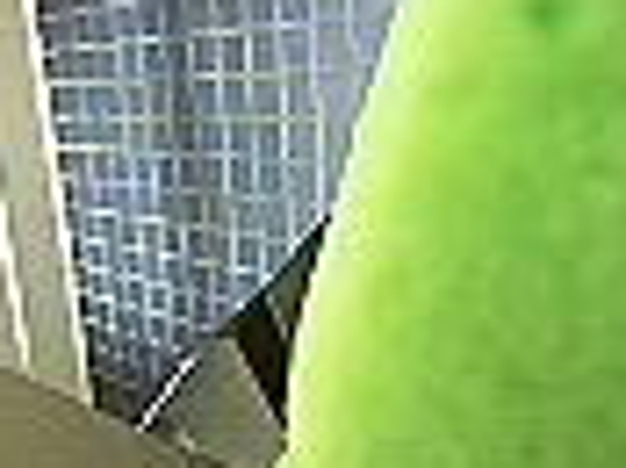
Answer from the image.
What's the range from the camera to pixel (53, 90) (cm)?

The camera is 108.8cm from pixel (53, 90).

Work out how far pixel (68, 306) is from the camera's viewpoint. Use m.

Close to 1.188m.

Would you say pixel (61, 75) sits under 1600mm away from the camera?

yes

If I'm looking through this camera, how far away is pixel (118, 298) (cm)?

That's 109.8cm.

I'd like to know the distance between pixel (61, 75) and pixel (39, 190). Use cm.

About 20.6cm.

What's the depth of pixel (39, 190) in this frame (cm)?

Around 112.2cm.

